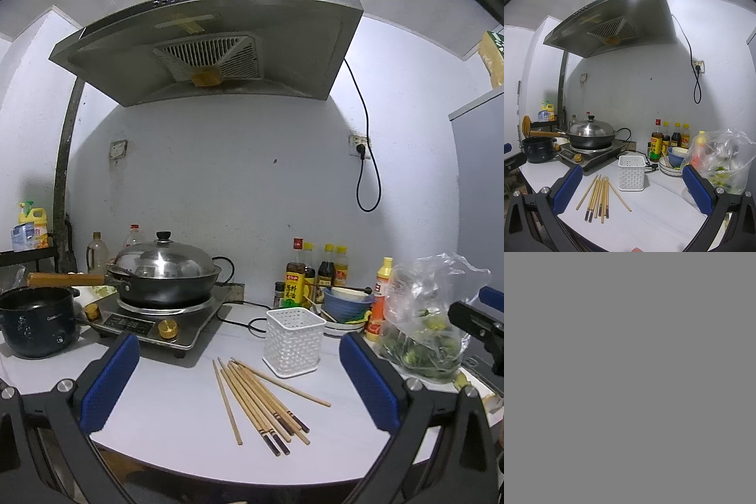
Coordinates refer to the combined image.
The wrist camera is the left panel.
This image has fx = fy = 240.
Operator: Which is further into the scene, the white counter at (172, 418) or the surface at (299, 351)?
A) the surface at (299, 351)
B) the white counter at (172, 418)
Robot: A) the surface at (299, 351)
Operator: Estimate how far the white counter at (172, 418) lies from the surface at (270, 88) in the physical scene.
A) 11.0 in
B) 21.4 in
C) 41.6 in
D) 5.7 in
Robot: C) 41.6 in
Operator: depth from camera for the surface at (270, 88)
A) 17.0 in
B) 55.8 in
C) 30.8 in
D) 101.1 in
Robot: C) 30.8 in
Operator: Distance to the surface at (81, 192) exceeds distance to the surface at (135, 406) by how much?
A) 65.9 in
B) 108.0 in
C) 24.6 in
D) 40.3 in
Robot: C) 24.6 in
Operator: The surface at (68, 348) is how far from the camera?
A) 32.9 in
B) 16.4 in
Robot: B) 16.4 in
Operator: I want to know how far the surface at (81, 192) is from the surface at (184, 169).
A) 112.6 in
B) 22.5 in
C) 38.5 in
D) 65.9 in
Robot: B) 22.5 in
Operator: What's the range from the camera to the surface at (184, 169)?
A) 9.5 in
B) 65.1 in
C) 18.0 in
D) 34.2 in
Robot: D) 34.2 in
